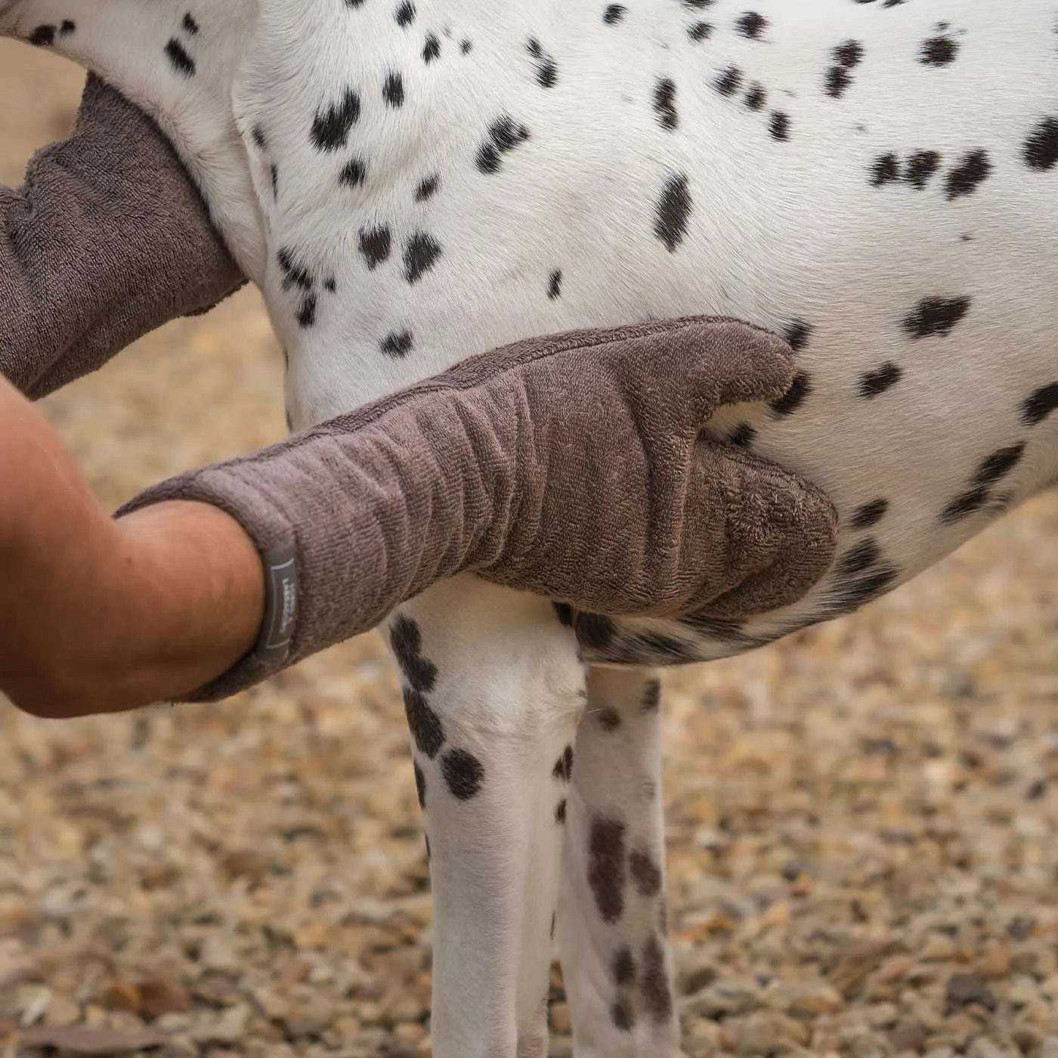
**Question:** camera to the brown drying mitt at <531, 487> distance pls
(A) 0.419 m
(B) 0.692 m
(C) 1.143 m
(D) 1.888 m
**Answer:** (C)

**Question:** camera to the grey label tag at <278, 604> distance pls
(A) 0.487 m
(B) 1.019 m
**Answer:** (B)

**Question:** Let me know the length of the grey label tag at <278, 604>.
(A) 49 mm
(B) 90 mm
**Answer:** (A)

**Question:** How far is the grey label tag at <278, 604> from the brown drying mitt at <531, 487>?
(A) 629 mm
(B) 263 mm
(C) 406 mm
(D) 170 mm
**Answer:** (D)

